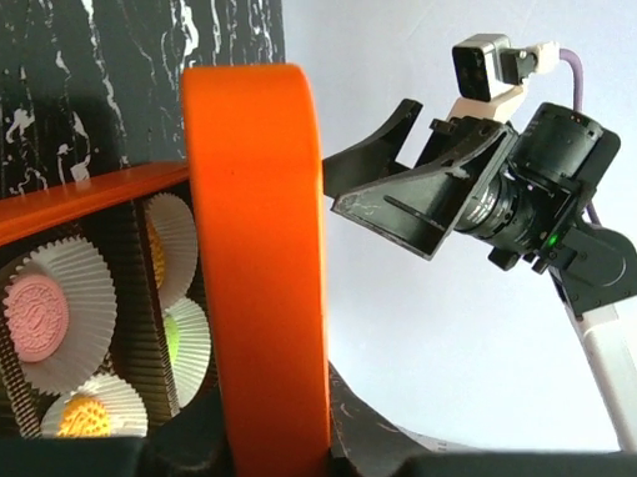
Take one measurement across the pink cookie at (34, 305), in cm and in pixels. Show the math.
Actual span ~ 4.4 cm
Opposite edges: (25, 275), (49, 355)
Apparent span = sqrt((49 - 25)**2 + (355 - 275)**2) = 84 px
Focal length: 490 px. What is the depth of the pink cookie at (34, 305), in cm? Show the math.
Depth = focal length * actual span / apparent span = 490 * 4.4 / 84 = 25.7 cm
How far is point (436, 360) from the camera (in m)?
0.80
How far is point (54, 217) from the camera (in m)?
0.20
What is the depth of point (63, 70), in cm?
27.0
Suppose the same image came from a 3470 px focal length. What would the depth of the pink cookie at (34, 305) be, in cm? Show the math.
Depth = focal length * actual span / apparent span = 3470 * 4.4 / 84 = 181.8 cm
